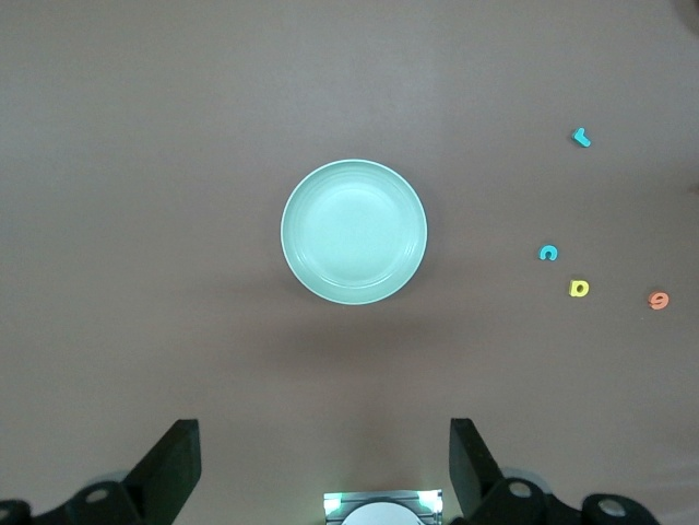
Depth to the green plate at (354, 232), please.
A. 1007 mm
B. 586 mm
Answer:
B.
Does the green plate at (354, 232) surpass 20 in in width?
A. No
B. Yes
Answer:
A.
